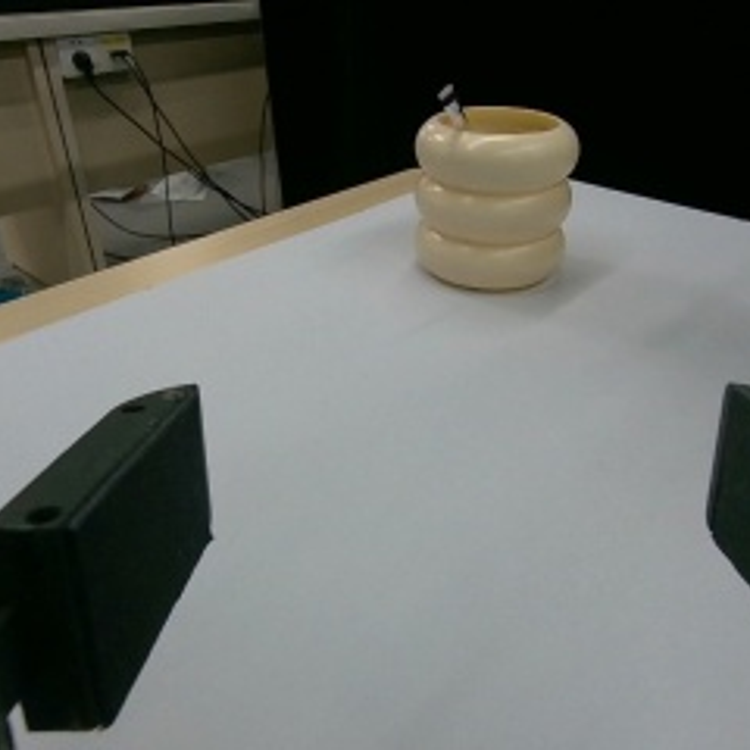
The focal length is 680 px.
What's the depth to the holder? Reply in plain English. That's 41.0 centimeters.
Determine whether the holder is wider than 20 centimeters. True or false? False
